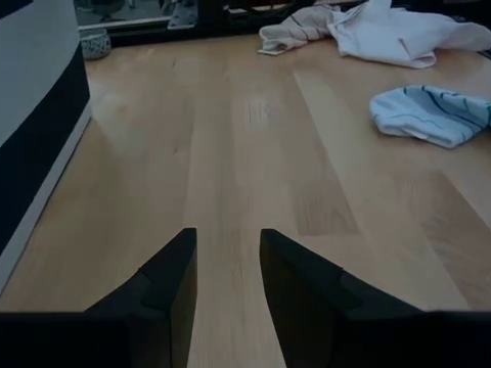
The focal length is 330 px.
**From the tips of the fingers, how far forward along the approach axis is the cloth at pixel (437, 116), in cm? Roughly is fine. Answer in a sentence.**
Only counting the approach direction, the cloth at pixel (437, 116) is forward of the fingertip plane by 22cm.

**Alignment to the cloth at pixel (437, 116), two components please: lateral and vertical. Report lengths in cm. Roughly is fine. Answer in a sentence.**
The end effector points straight at the cloth at pixel (437, 116) after shifting 21cm to the right and 1cm up.

